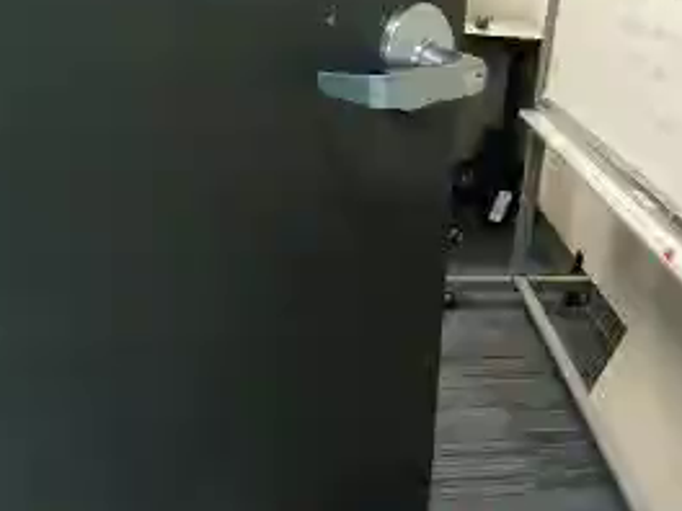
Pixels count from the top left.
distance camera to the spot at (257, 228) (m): 0.566
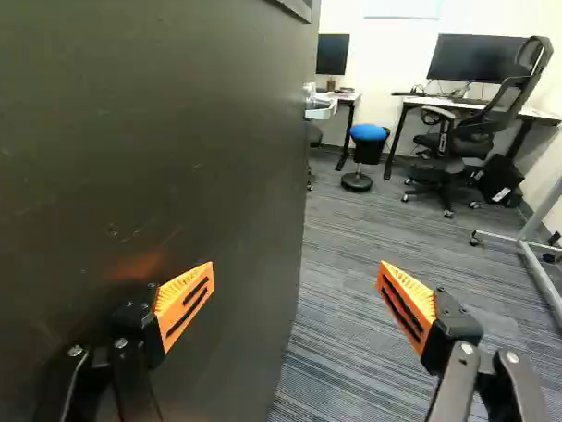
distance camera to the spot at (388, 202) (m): 2.049
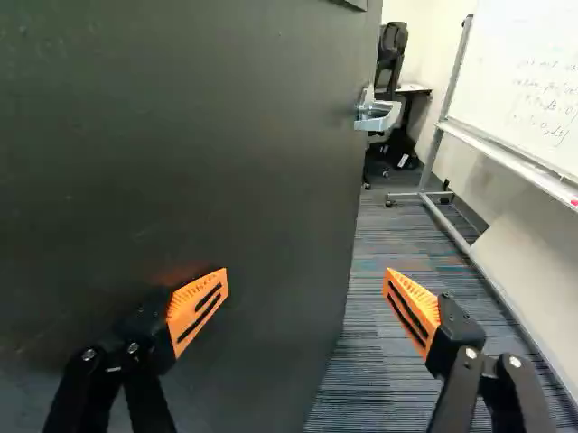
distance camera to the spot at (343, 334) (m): 1.060
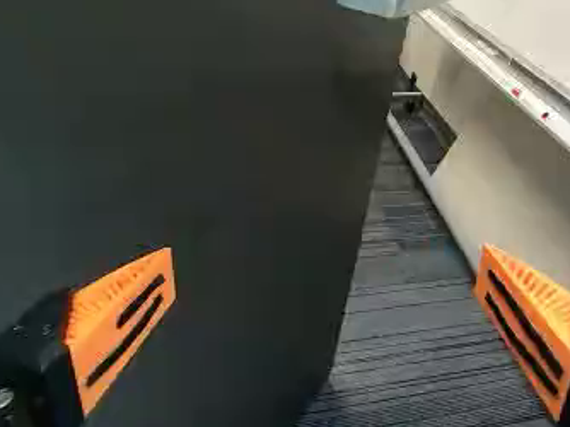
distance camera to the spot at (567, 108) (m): 0.831
